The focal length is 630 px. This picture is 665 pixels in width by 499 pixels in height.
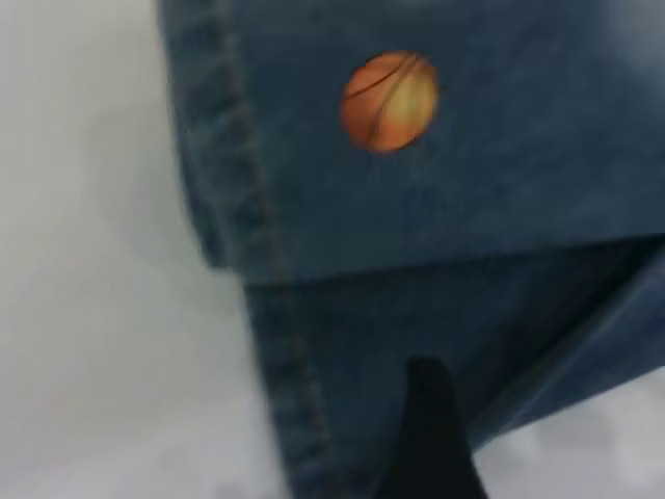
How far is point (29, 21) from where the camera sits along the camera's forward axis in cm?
30.8

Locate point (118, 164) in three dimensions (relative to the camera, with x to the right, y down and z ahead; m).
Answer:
(-0.096, -0.040, 0.278)

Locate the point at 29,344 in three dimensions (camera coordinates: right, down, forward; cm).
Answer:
(-12.4, 3.5, 25.7)

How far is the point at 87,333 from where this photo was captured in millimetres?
256

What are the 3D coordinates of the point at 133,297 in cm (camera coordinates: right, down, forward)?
(-8.4, 1.7, 26.0)

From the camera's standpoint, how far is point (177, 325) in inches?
10.04

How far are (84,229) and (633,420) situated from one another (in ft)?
0.76

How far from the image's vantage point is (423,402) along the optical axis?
4.14 inches

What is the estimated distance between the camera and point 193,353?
25.1 cm

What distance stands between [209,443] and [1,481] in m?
0.08

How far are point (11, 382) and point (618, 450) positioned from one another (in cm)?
23.3

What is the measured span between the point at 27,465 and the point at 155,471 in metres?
0.05

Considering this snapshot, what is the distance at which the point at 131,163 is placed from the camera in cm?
27.8

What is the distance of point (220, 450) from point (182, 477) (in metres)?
0.02

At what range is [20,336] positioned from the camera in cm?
25.8

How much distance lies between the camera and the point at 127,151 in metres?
0.28

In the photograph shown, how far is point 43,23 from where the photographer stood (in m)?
0.31
